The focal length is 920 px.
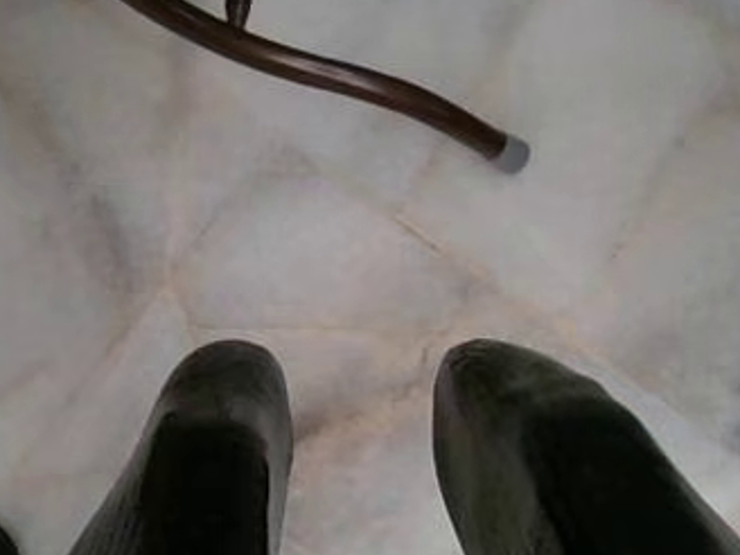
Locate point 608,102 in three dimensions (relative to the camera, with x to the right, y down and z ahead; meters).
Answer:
(0.178, -0.132, 0.732)

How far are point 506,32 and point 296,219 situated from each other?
22.3cm

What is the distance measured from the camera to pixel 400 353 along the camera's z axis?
686 millimetres

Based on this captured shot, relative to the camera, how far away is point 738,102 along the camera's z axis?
0.733 m

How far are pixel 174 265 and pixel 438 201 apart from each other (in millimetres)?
209

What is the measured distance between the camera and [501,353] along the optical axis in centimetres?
10.4

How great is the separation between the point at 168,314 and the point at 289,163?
15.2cm

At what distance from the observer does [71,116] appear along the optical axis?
73.5 centimetres

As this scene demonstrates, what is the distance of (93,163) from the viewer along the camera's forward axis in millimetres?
725

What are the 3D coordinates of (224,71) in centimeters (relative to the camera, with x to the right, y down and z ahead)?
(-12.0, -16.7, 74.1)

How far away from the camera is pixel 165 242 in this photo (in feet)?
2.322

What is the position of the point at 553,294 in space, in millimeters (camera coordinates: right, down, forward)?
(133, 14, 696)

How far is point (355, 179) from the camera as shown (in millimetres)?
718

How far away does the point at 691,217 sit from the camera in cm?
71.0

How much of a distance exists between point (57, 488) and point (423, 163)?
0.375 m

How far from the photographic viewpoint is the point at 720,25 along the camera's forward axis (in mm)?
748
